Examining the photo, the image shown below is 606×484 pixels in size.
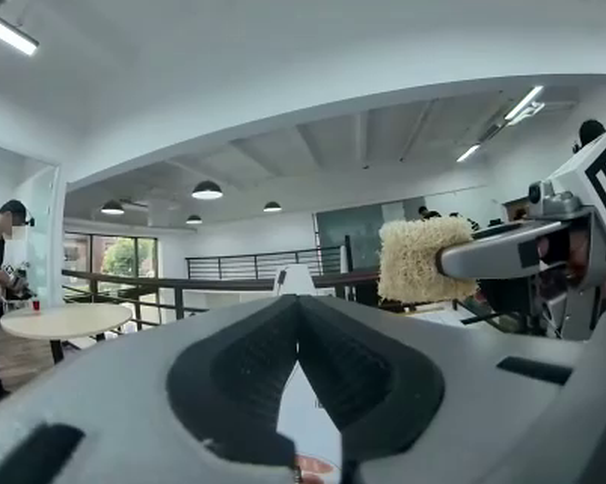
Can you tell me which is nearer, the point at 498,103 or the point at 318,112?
the point at 318,112

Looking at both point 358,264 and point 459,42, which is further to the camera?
point 358,264

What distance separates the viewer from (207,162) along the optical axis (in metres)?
5.343

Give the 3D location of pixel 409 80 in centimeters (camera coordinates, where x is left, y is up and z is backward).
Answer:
(-76.1, 107.1, -123.4)

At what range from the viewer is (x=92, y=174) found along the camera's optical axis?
6.530ft

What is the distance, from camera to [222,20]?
4.946 ft

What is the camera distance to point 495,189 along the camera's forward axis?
6.007 metres

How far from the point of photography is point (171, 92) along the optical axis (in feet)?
5.511

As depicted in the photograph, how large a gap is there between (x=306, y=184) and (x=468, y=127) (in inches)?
192.89

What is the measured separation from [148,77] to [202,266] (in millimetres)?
7293

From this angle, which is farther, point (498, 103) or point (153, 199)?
point (153, 199)

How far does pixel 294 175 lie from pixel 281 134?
2536 millimetres

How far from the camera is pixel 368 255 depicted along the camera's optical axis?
721.0 cm

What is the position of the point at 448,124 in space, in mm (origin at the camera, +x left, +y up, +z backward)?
(-3450, 2550, -4318)

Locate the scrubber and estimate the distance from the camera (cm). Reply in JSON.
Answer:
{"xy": [422, 258], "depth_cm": 18.5}

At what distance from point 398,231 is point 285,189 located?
7.327 m

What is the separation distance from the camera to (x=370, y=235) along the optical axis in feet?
23.489

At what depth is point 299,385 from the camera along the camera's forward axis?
738 millimetres
